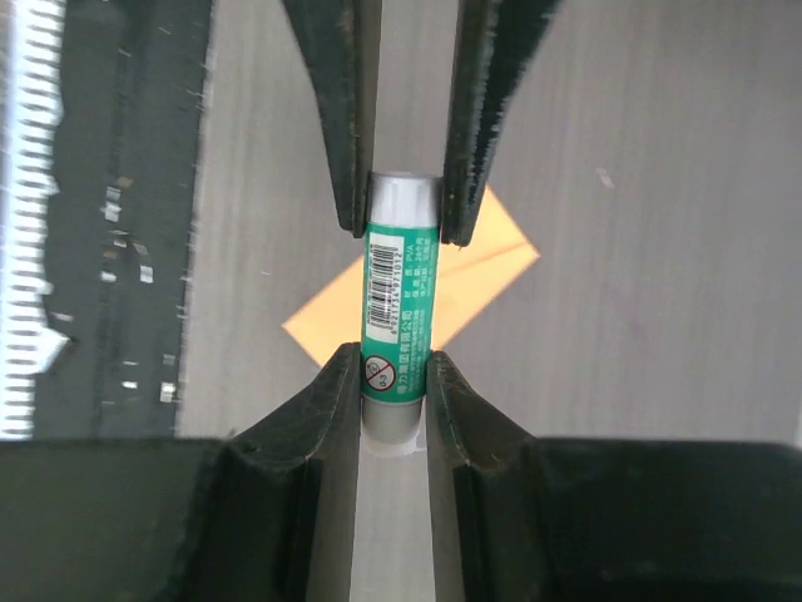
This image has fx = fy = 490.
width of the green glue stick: 18 mm
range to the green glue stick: 114 mm
